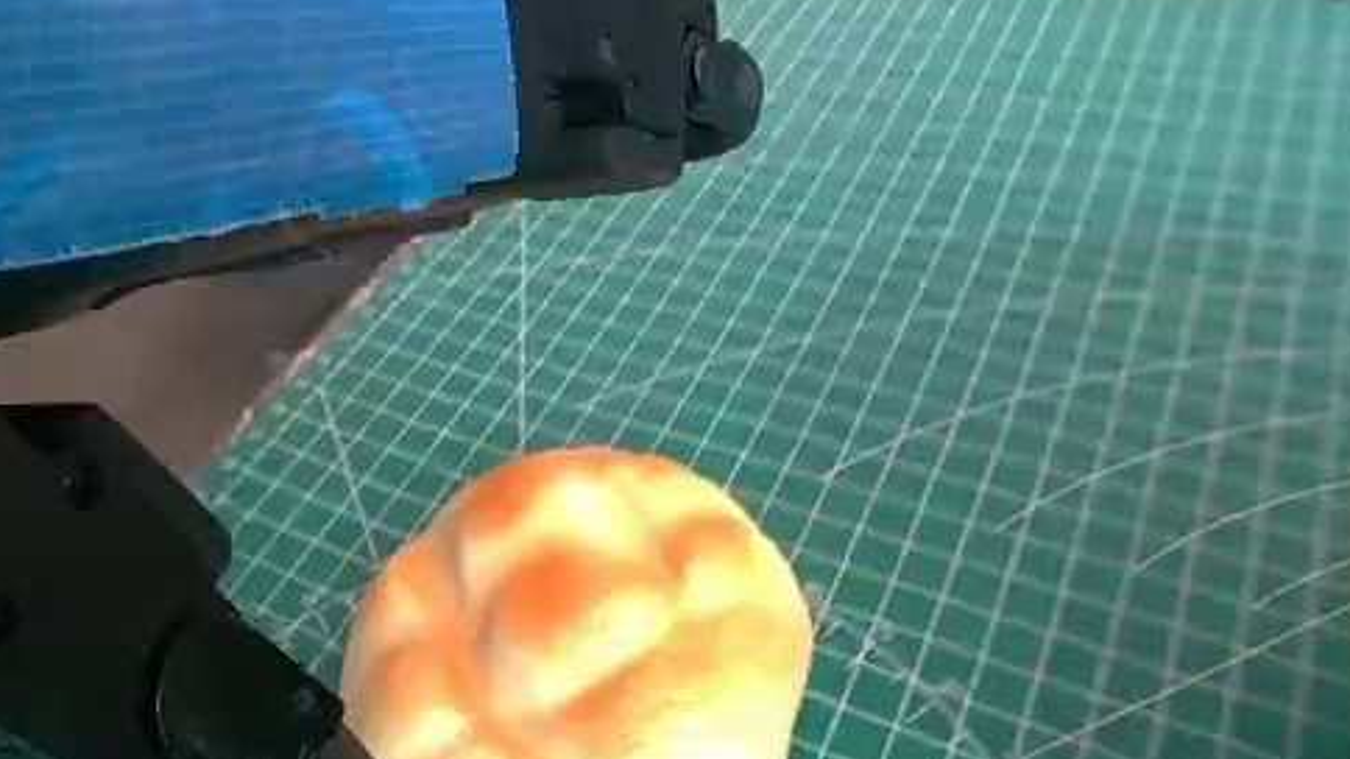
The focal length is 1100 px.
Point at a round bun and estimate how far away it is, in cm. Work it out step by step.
Location: (573, 676)
Endpoints: (358, 617), (794, 726)
Apparent size = √((794 − 358)² + (726 − 617)²) = 449 px
Real size ≈ 7.2 cm
Depth = focal length × real size / apparent size = 1100 × 7.2 / 449 = 17.6 cm
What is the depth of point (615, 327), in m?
0.28
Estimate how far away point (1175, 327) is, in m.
0.24
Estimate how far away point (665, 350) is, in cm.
26.9
